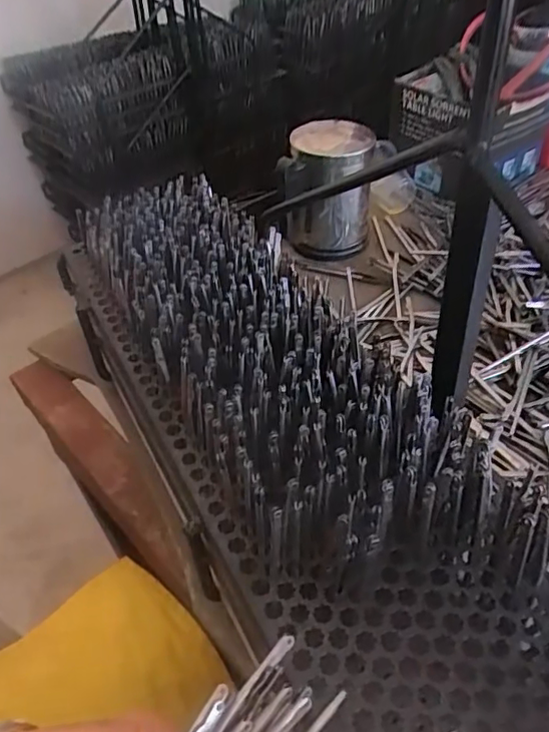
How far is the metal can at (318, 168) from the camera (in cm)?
53.6
